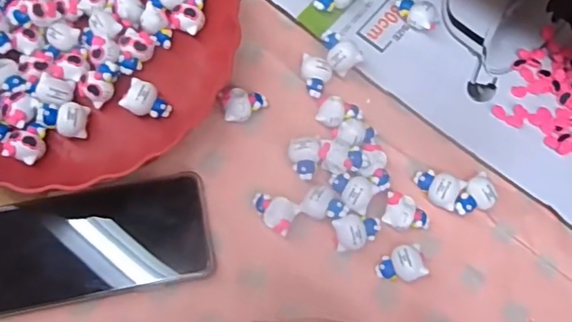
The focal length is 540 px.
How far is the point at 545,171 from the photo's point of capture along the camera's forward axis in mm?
407

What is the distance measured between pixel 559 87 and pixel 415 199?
0.487ft

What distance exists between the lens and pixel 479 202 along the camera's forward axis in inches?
15.74

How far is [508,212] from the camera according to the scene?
0.41 metres

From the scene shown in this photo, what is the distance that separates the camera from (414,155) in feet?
1.39

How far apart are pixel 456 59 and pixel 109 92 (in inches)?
10.83

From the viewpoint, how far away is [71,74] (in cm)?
40.9

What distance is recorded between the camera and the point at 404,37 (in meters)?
0.44

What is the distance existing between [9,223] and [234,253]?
158 millimetres

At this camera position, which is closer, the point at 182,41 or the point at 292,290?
the point at 292,290

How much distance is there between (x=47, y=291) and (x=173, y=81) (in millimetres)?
178

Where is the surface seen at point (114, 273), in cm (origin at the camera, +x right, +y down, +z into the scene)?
(-12.1, 8.0, 38.2)

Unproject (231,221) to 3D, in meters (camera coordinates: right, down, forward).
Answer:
(-0.041, 0.045, 0.403)

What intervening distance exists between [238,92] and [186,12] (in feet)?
0.25

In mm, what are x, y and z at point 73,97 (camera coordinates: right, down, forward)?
(-161, -48, 411)

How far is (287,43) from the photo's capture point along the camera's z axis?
449 mm

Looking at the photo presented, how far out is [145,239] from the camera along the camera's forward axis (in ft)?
1.27

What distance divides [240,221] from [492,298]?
0.19m

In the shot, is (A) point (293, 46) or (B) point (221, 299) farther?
(A) point (293, 46)

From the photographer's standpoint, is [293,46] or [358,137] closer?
[358,137]

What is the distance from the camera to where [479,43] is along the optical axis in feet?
1.46
